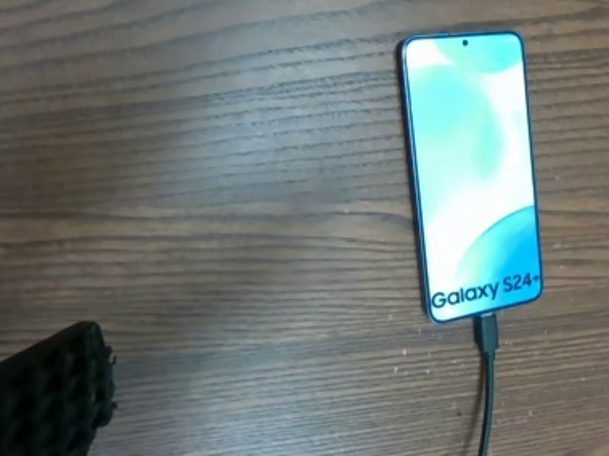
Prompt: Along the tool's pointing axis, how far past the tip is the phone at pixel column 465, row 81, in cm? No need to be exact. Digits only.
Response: 20

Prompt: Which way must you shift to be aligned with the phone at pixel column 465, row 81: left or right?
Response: right

